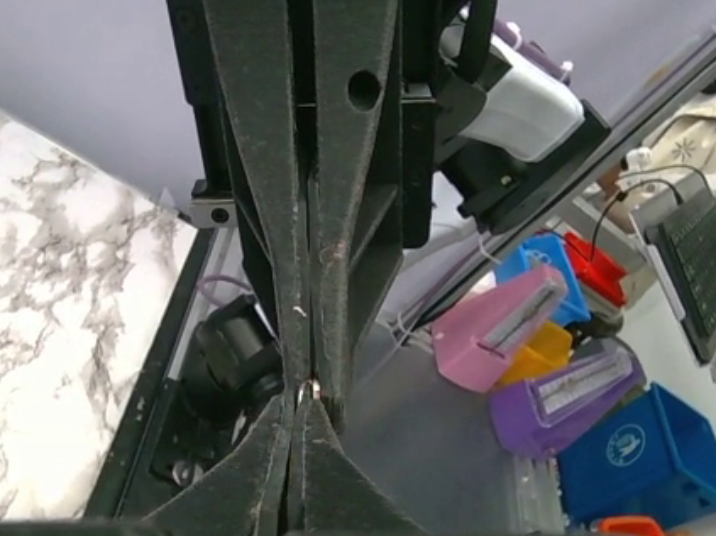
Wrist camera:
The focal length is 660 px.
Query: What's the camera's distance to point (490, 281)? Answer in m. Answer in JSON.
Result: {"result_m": 1.063}
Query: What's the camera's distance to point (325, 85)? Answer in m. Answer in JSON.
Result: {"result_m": 0.163}
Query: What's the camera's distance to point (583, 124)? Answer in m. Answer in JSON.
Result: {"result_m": 0.500}
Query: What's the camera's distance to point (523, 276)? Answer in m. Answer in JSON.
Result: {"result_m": 0.923}
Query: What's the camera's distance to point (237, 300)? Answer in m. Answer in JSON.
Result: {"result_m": 0.583}
